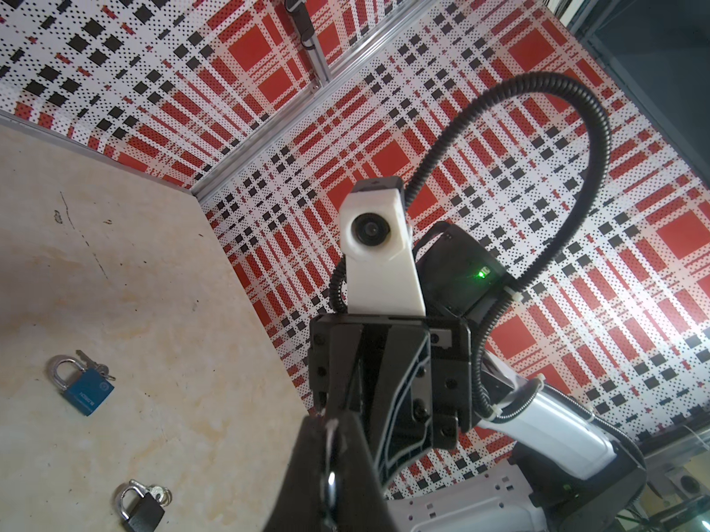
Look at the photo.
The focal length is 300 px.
Across the image, toward the loose black padlock at pixel (139, 503), which way does the silver key at pixel (330, 483) need to go? Left or right?
left
In the image, going from the blue padlocks at pixel (83, 389) to the loose black padlock at pixel (139, 503), is the direction up or down?
down
If the loose black padlock at pixel (139, 503) stays put, does the silver key at pixel (330, 483) need a nudge closer to the camera or farther from the camera to meet it?
farther
If a person carried the blue padlocks at pixel (83, 389) to the silver key at pixel (330, 483), would they be moving it farther from the camera or closer to the camera?
closer
